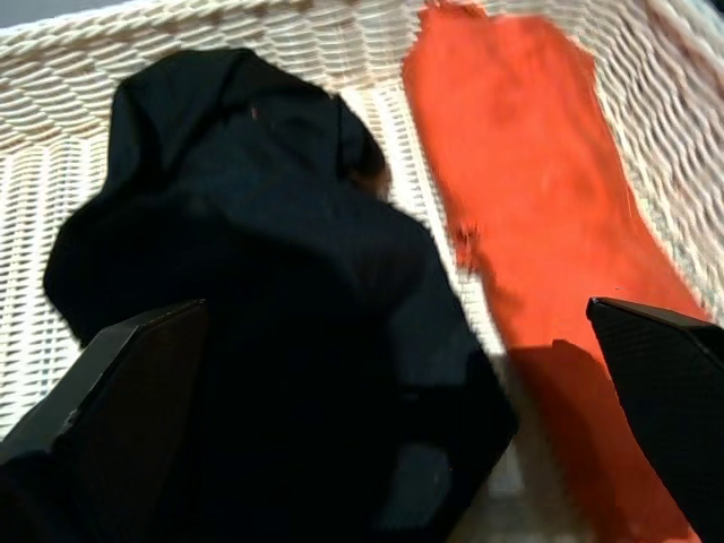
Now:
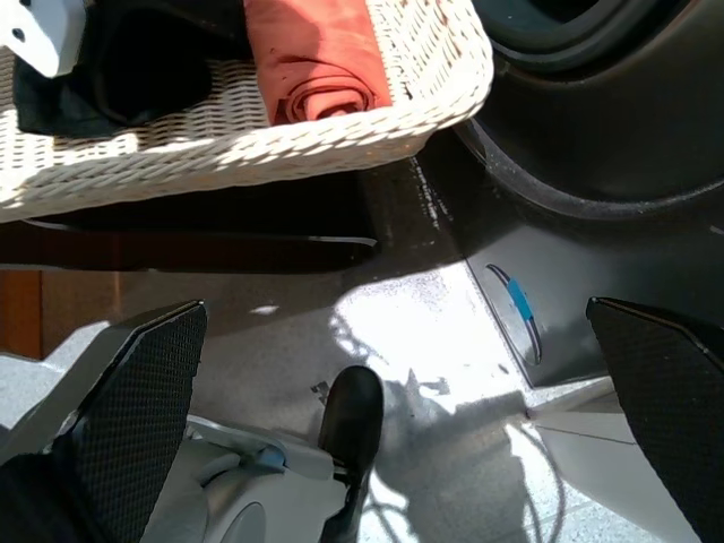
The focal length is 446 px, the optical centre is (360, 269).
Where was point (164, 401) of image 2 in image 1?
on the gripper
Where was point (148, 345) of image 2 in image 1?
on the gripper
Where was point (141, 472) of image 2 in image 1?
on the gripper
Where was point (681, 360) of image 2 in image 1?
on the gripper
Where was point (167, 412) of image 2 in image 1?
on the gripper
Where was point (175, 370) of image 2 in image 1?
on the gripper
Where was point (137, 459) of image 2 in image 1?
on the gripper
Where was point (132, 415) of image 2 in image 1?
on the gripper
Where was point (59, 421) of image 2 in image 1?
on the gripper
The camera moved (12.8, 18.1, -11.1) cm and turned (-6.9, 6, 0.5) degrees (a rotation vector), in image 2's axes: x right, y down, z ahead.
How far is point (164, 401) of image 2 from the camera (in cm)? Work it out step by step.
In image 1: it moves with the camera, so can't triangulate
Depth ≈ 8.5 cm
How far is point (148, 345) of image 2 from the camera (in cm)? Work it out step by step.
In image 1: it moves with the camera, so can't triangulate
Depth ≈ 8.1 cm
